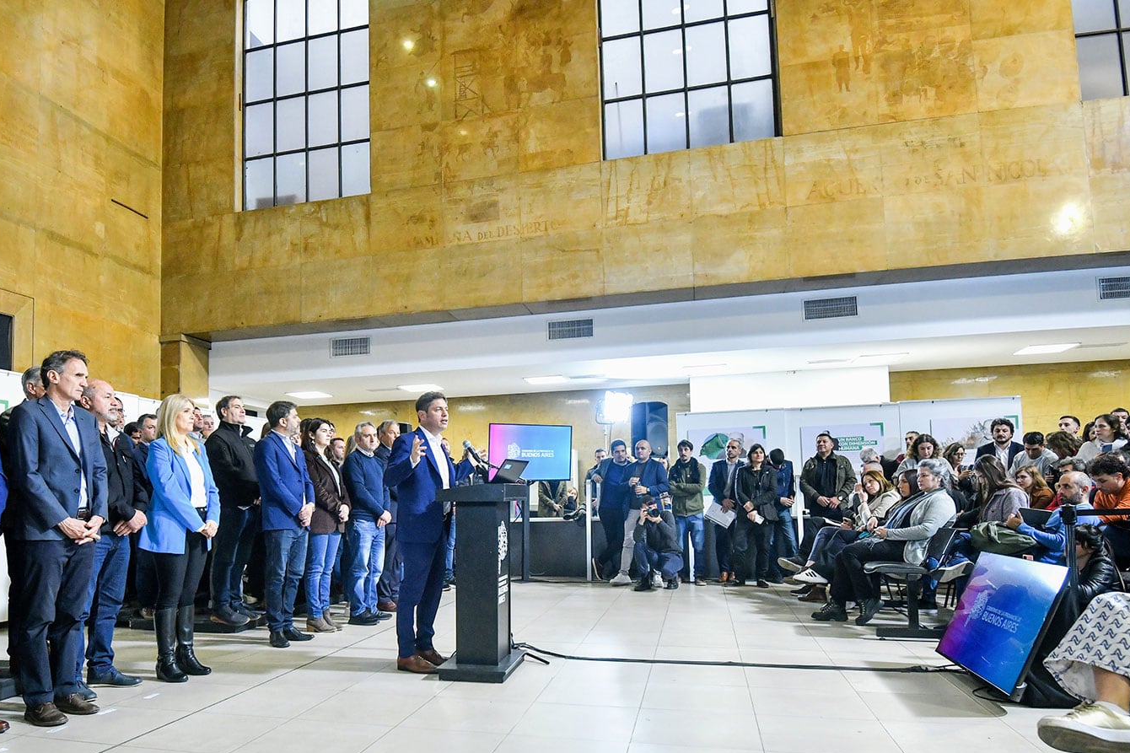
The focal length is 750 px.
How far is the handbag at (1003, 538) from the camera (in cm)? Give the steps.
Opposite edges: (969, 533), (1036, 544)
Actual size: about 36.4 cm
Size in the image = sqrt((1036 - 969)^2 + (544 - 533)^2) = 68 px
Distance = focal length * actual size / size in the image = 750 * 36.4 / 68 = 401.5 cm
